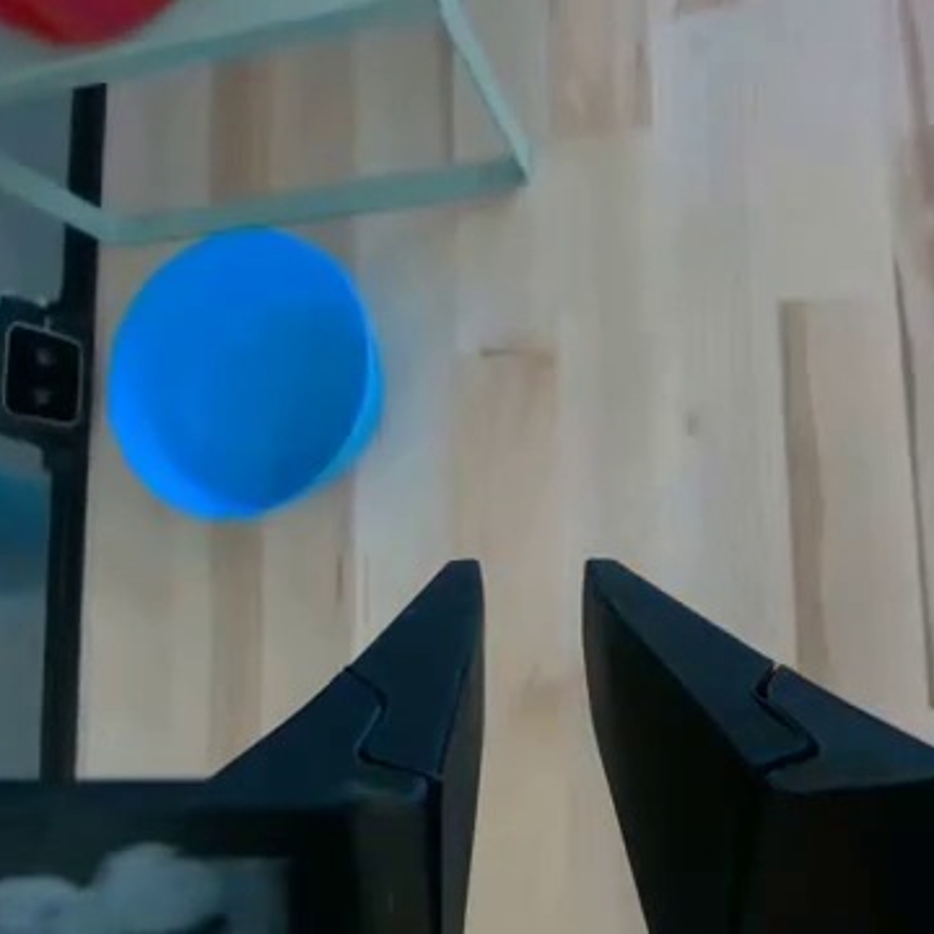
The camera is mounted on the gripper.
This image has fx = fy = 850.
camera-to-small round blue plastic bowl distance (centimetres) ... 38.1
width of the small round blue plastic bowl (centimetres) ... 11.6
